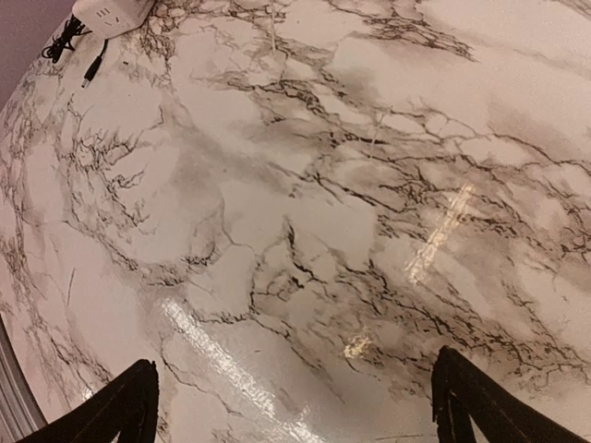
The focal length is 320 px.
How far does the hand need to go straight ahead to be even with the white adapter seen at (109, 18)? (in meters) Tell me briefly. The axial distance from the jaws to the white adapter seen at (109, 18) is 0.220m.
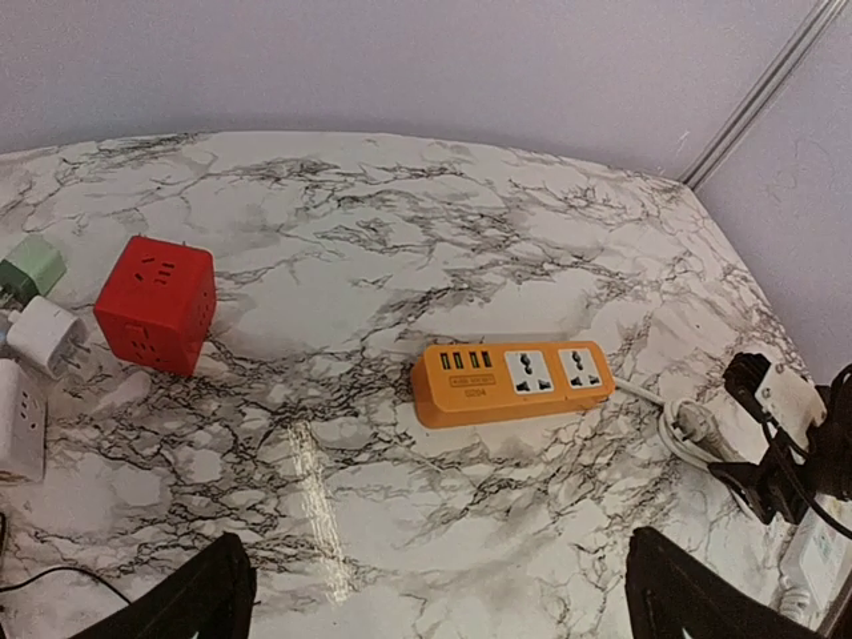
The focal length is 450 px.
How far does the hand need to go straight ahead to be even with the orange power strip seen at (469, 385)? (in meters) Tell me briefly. The axial distance from the jaws to the orange power strip seen at (469, 385) is 0.190m.
